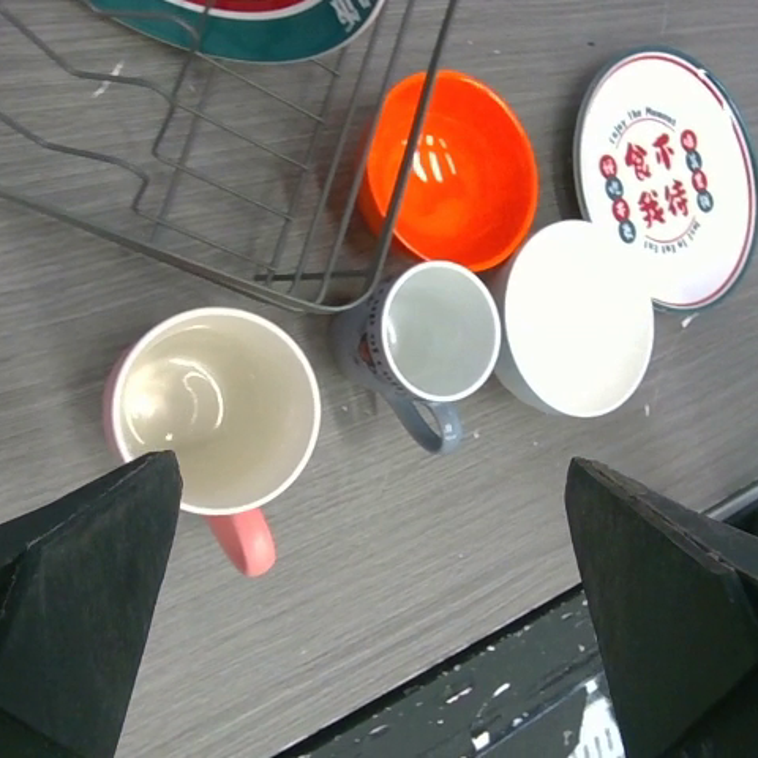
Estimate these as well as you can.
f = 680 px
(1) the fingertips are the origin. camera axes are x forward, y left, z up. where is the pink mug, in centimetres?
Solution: (21.3, 8.7, 0.9)
